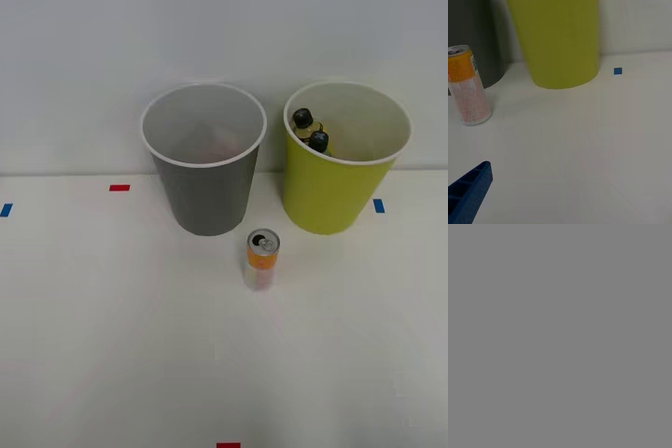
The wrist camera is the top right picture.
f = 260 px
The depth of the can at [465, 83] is 0.424 m.
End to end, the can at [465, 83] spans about 0.138 m.
